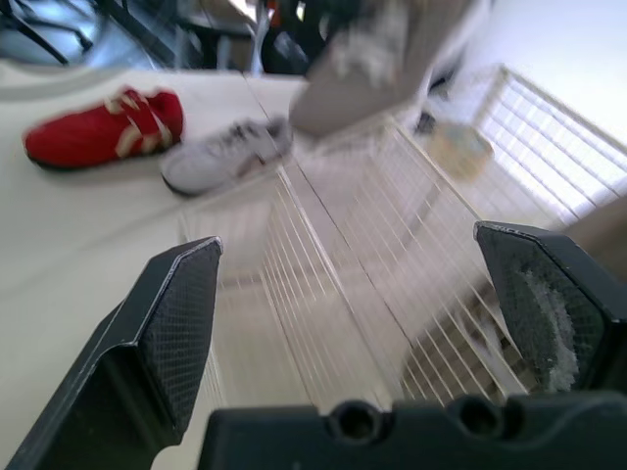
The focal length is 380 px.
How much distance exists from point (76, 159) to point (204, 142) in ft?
0.435

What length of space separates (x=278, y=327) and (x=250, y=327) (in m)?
0.025

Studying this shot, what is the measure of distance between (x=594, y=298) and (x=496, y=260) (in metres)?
0.032

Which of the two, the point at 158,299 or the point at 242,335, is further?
the point at 242,335

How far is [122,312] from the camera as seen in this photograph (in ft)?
0.210

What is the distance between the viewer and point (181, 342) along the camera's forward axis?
7.4 centimetres

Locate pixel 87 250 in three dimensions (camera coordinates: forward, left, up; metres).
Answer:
(0.344, 0.208, -0.014)

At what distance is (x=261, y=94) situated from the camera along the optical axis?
2.094 feet

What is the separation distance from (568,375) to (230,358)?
0.278 m

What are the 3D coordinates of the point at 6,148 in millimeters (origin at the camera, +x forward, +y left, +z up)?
(401, 330, 92)

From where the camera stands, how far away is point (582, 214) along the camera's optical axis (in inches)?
6.08

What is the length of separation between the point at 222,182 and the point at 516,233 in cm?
38.4

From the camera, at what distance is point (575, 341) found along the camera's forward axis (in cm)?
6.5

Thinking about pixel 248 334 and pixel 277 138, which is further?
pixel 277 138

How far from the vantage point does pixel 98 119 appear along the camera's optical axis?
403 mm

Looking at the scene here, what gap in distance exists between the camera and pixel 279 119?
1.556 feet

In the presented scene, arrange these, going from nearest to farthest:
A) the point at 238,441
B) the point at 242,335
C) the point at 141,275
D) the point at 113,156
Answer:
1. the point at 238,441
2. the point at 141,275
3. the point at 242,335
4. the point at 113,156

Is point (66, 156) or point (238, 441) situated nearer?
point (238, 441)

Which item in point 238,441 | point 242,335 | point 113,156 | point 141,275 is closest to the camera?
point 238,441

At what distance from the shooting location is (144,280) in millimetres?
72

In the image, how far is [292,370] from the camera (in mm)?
315

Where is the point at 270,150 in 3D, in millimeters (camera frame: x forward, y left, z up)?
(455, 55, 100)

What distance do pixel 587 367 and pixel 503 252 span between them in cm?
3.2
